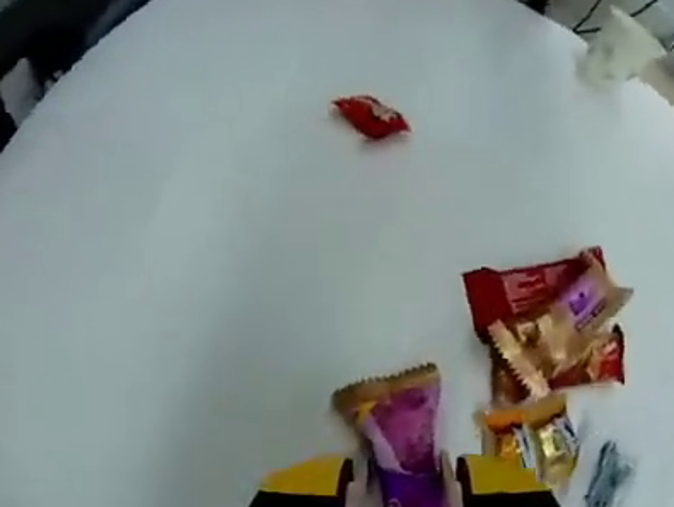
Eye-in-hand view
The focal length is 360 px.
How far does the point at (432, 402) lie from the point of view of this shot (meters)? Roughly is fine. 0.13m
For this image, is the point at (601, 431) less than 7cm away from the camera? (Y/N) N
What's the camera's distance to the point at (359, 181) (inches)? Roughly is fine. 7in
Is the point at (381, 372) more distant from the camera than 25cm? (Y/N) N
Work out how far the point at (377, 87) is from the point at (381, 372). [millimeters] 178mm
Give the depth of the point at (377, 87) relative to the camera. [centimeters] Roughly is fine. 22cm
